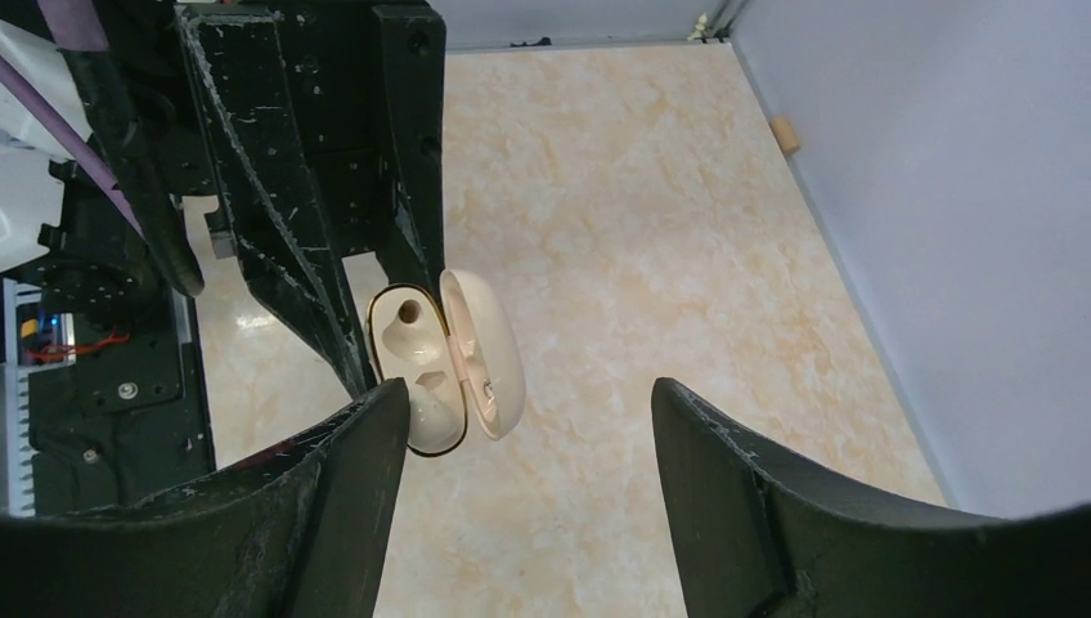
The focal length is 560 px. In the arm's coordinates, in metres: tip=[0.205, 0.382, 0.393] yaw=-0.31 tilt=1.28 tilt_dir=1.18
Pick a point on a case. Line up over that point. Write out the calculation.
Case: pixel (426, 374)
Where the gripper would land: (517, 402)
Gap right in the picture ≈ -0.025 m
Gap up in the picture ≈ 0.010 m
Picture right, in the arm's axes = (cos(yaw), sin(yaw)) = (cos(-0.31), sin(-0.31)) = (0.952, -0.305)
Picture up, in the arm's axes = (-sin(yaw), cos(yaw)) = (0.305, 0.952)
Move = gap right × picture right + gap up × picture up = -0.025 × (0.952, -0.305) + 0.010 × (0.305, 0.952) = (-0.021, 0.017) m
Goal = tip + move = (0.205, 0.382) + (-0.021, 0.017) = (0.184, 0.399) m
Length of the move = √((-0.021)² + 0.017²) = 0.027 m
Lined up before the move (within 0.02 m)? 0.027 ≥ 0.02, so no
